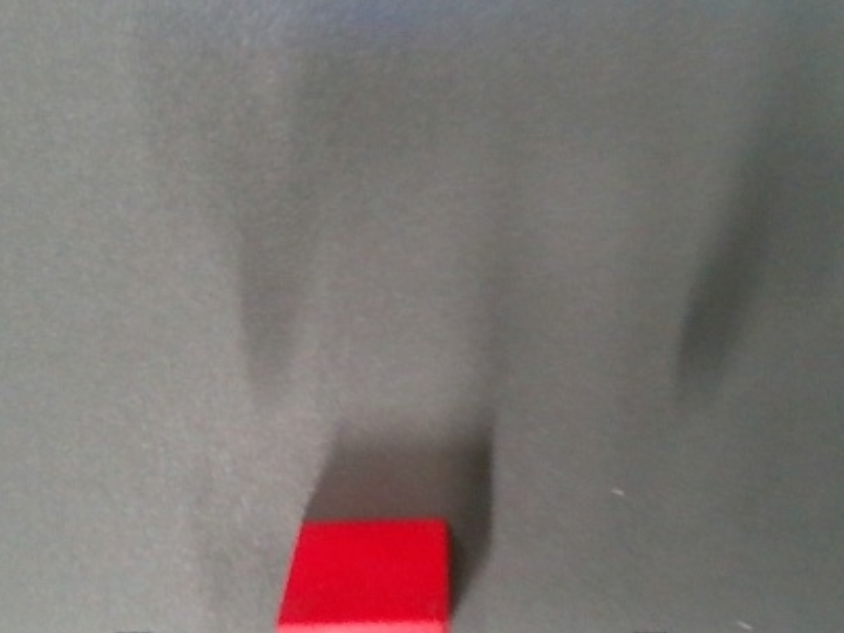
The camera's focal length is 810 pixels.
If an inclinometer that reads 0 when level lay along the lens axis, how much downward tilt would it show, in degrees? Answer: about 69 degrees
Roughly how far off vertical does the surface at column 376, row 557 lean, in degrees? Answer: about 3 degrees
